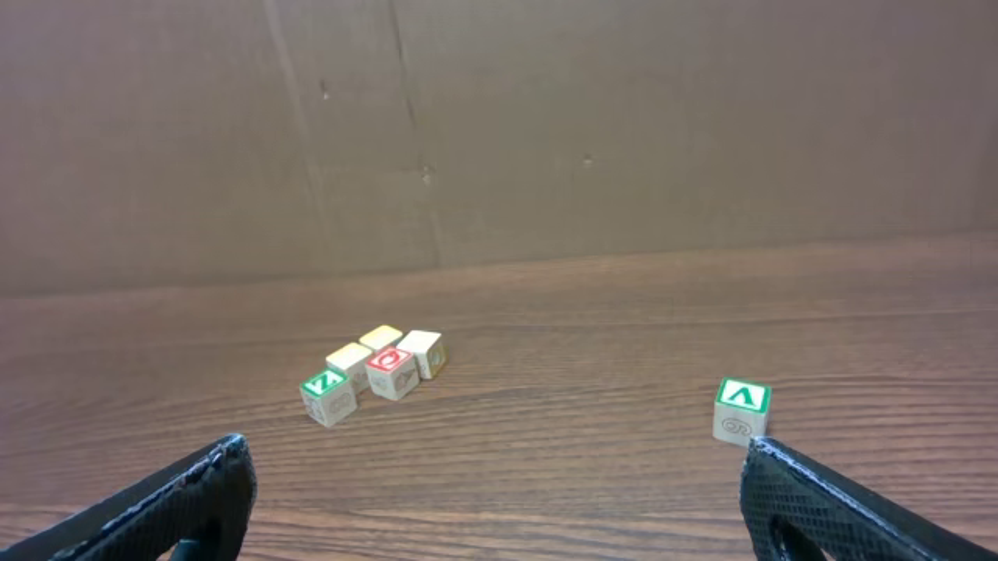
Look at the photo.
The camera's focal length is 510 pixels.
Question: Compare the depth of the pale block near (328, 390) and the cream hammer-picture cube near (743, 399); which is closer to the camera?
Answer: When the pale block near (328, 390) and the cream hammer-picture cube near (743, 399) are compared by distance to the camera, the closer is the cream hammer-picture cube.

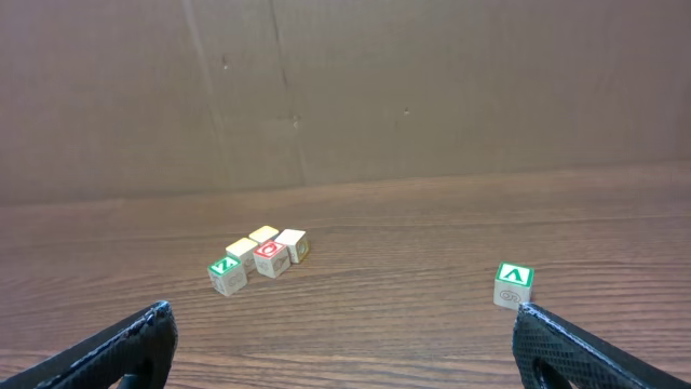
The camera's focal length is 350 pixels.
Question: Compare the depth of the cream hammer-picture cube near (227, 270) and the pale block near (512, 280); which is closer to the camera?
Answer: When the cream hammer-picture cube near (227, 270) and the pale block near (512, 280) are compared by distance to the camera, the closer is the pale block.

